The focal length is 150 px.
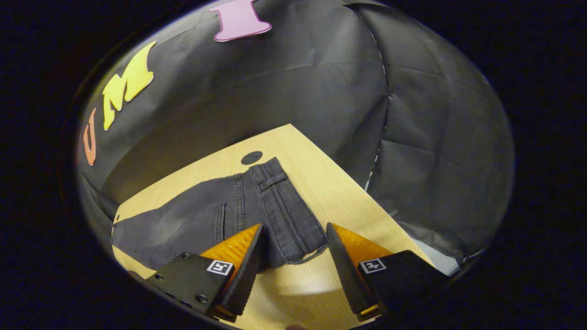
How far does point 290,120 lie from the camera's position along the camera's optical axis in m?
0.430

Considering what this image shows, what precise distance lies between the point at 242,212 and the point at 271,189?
5.4cm

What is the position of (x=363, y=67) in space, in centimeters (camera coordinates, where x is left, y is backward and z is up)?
(-23.6, -33.7, 38.7)

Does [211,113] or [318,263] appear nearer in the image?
[318,263]

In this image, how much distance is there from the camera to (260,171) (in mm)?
246

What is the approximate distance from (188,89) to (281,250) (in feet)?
1.544

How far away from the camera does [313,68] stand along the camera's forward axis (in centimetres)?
33.7

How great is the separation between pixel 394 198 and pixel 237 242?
71.8 cm

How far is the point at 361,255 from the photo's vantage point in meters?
0.076

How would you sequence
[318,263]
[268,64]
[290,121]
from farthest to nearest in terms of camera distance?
[290,121] > [268,64] > [318,263]

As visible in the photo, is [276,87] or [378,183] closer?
[276,87]

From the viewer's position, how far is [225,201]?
19.8 centimetres

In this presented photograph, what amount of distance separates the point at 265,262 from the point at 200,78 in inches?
18.78

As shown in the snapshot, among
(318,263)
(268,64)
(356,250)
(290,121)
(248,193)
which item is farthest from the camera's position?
(290,121)

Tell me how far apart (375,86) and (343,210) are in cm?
49.8

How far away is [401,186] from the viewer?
20.60 inches

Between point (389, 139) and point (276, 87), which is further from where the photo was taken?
point (389, 139)

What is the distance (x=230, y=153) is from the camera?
14.72 inches

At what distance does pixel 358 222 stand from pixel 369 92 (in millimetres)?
485

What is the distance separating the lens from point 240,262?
0.075m

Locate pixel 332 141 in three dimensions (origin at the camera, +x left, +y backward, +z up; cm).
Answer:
(-13.2, -48.9, 10.5)

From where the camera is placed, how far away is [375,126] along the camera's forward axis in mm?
471

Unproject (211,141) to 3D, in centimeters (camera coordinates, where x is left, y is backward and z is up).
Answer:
(25.4, -39.6, 9.4)
